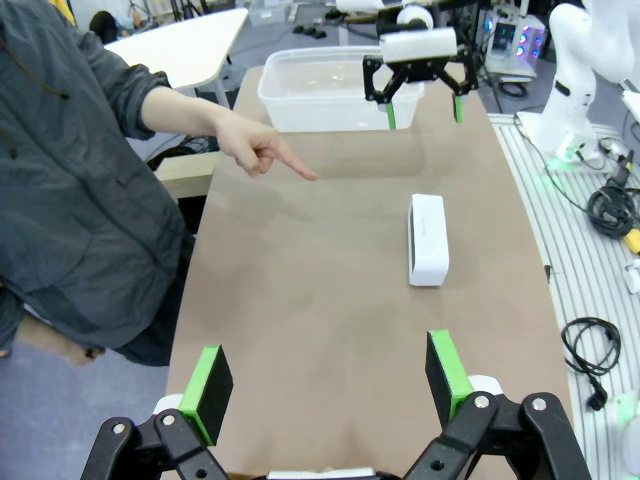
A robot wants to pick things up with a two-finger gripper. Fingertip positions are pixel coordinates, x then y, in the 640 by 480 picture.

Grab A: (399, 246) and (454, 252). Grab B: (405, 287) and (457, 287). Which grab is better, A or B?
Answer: A

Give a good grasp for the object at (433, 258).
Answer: [[402, 239], [450, 240]]

